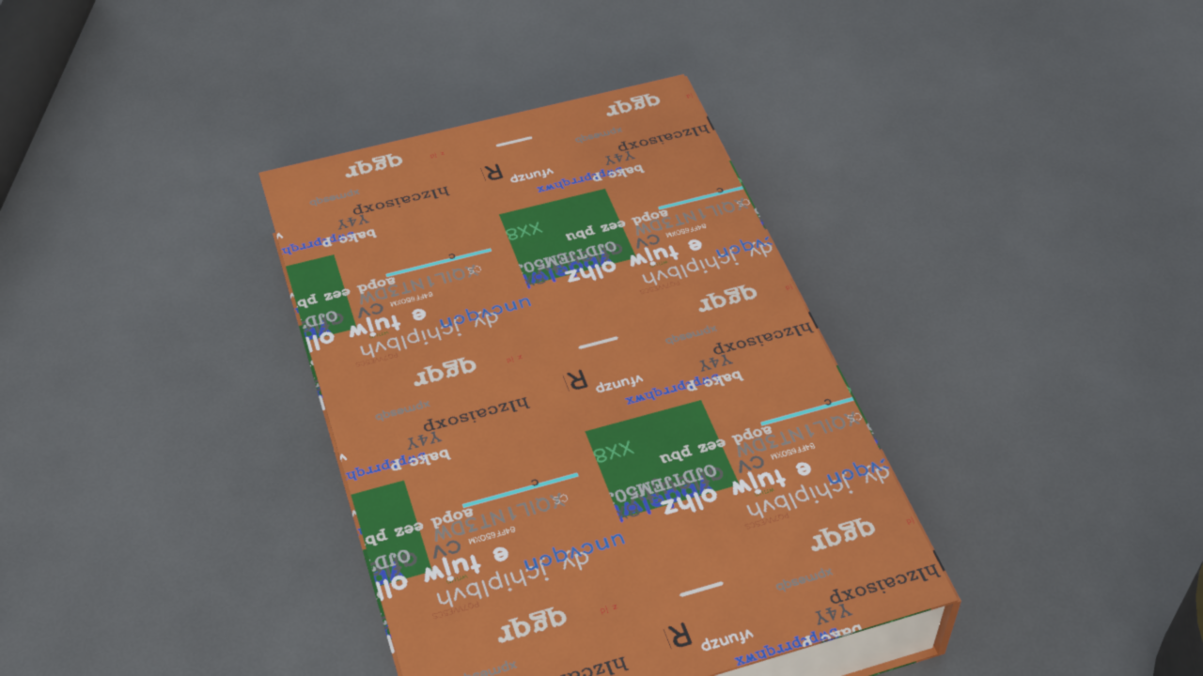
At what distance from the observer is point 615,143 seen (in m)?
0.491

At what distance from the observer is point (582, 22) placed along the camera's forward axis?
0.562 m

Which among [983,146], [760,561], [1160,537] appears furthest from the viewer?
[983,146]

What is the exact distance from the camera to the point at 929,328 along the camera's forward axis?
482mm

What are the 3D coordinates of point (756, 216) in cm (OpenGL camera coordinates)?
(4.2, 3.3, -47.3)

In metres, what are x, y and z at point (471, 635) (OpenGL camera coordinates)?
(-0.029, -0.067, -0.394)

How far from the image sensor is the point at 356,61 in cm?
55.1

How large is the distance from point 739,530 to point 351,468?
95mm

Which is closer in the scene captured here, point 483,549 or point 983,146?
point 483,549

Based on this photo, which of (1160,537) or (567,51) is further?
(567,51)

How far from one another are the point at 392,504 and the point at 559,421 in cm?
4.6

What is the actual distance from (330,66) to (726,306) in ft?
0.560

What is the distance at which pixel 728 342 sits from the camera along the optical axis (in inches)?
17.57

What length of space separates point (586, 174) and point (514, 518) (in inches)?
4.49

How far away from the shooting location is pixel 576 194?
47.9 cm

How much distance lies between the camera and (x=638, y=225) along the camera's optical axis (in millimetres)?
471

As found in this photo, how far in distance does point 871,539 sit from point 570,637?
0.075 meters

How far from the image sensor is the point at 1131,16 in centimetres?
56.2

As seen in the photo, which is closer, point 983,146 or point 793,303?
point 793,303

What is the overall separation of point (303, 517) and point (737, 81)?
20.0 centimetres

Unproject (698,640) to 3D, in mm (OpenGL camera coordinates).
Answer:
(22, -68, -393)

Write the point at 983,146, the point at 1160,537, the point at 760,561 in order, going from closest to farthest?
the point at 760,561
the point at 1160,537
the point at 983,146

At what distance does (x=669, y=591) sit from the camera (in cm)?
40.1
